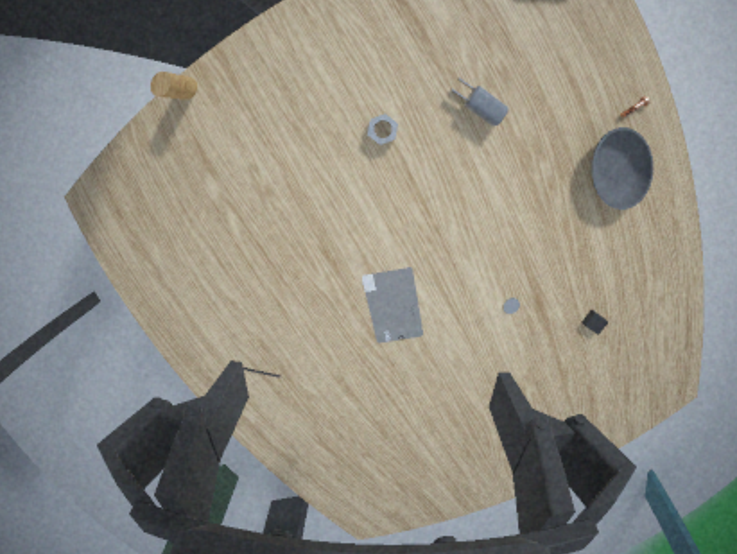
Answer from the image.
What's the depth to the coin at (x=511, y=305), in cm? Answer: 37.5
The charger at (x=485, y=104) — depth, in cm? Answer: 27.7
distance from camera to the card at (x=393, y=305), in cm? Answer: 38.2
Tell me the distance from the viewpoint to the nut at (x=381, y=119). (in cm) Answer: 29.6
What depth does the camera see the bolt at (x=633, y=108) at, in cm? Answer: 27.2
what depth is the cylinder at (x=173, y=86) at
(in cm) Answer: 25.8
